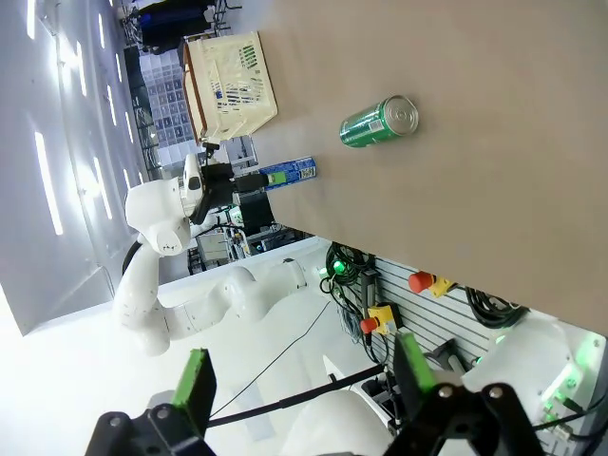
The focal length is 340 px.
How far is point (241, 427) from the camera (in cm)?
180.1
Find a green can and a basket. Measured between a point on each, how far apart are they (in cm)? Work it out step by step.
Green can: pixel (389, 119), depth ≈ 39.2 cm
Basket: pixel (226, 81), depth ≈ 82.3 cm
Gap in the image plane ≈ 40.0 cm
Depth gap = 82.3 - 39.2 = 43.1 cm
Distance = sqrt(gap in the image plane^2 + depth gap^2) = sqrt(40.0^2 + 43.1^2) = 58.8 cm
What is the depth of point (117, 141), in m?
4.92
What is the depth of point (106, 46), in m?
4.89
